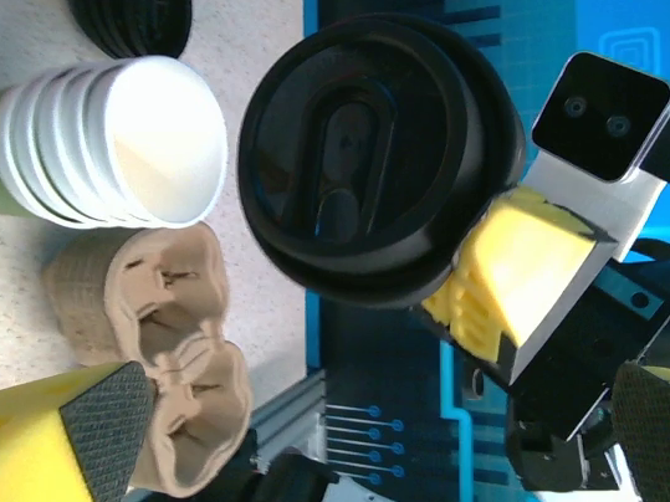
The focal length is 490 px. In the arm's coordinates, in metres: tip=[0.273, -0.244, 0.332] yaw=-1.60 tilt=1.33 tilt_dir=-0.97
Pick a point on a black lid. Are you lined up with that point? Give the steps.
Black lid: pixel (367, 183)
Spot straight below the gripper: left of the picture
Gap right in the picture ≈ 0.029 m
Gap up in the picture ≈ 0.047 m
Picture right, in the arm's axes = (cos(yaw), sin(yaw)) = (cos(-1.60), sin(-1.60)) = (-0.029, -1.000)
Picture up, in the arm's axes = (-sin(yaw), cos(yaw)) = (1.000, -0.029)
Move = gap right × picture right + gap up × picture up = 0.029 × (-0.029, -1.000) + 0.047 × (1.000, -0.029) = (0.046, -0.030) m
New position = tip + move = (0.273, -0.244) + (0.046, -0.030) = (0.319, -0.274) m
Length of the move = √(0.046² + (-0.030)²) = 0.055 m
Lined up (within 0.02 m)? 0.055 ≥ 0.02, so no
